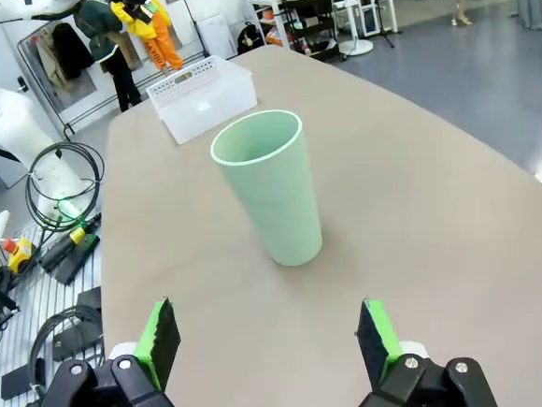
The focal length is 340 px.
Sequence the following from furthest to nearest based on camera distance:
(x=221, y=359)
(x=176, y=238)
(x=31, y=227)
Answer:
(x=31, y=227) → (x=176, y=238) → (x=221, y=359)

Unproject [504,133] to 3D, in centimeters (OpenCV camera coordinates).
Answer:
(140.1, -42.7, 167.8)

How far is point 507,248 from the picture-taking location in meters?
0.311

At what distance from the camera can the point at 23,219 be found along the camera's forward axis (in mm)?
2635

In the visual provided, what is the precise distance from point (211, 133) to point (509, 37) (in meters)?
3.598

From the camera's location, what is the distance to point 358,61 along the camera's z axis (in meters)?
2.832

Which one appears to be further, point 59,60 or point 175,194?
point 59,60

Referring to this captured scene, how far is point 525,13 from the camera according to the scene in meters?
2.618

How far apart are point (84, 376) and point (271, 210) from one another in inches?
9.73

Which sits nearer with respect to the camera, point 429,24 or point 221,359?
point 221,359

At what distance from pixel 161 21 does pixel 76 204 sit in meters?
2.925

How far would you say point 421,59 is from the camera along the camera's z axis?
2576mm

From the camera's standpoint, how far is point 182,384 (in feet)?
1.022

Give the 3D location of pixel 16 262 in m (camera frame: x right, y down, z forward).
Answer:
(-0.708, 0.160, 0.748)

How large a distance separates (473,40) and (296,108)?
314.8cm

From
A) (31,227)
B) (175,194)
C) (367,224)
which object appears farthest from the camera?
(31,227)

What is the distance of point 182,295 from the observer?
1.310 ft

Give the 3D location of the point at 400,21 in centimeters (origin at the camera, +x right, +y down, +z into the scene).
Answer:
(153.2, -214.5, 342.5)

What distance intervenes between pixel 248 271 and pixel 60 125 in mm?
4098

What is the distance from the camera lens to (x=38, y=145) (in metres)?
0.742

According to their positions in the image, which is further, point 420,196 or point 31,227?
point 31,227

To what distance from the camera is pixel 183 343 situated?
0.348 m

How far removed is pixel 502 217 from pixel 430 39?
3301mm
